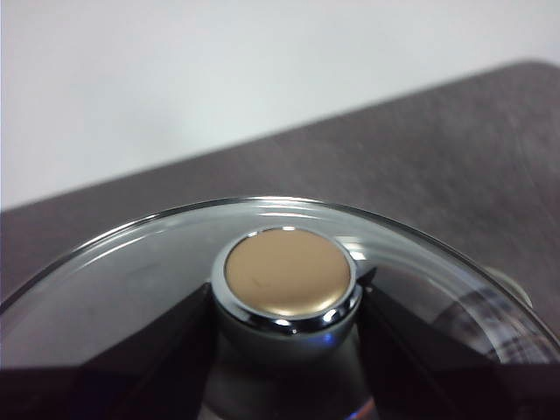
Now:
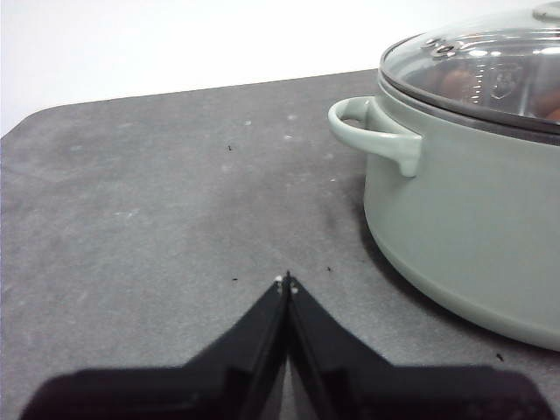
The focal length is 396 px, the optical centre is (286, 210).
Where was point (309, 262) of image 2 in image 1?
out of view
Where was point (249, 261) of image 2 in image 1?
out of view
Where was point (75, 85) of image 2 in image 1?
out of view
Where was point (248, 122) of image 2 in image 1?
hidden
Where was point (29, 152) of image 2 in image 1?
out of view
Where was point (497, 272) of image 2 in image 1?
out of view
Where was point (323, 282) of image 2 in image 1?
out of view
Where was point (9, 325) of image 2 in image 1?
out of view
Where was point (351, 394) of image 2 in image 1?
on the gripper
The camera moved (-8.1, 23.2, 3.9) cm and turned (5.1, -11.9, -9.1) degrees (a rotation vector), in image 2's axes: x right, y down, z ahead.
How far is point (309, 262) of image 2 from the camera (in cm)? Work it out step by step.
Match in image 1: out of view, so can't triangulate
Depth by eye ≈ 31.5 cm
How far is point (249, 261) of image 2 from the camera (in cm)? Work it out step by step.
Match in image 1: out of view, so can't triangulate
Depth by eye ≈ 32.1 cm
